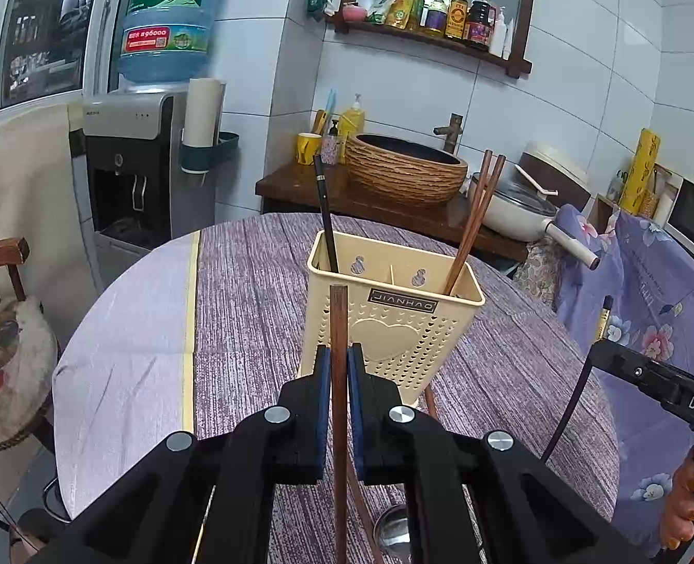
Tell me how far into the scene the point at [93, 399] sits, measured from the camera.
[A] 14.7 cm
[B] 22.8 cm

B

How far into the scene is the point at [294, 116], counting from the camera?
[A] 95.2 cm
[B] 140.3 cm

A

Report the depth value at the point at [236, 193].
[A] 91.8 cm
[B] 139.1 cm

A

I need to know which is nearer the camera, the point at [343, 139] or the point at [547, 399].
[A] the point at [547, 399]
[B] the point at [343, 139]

A

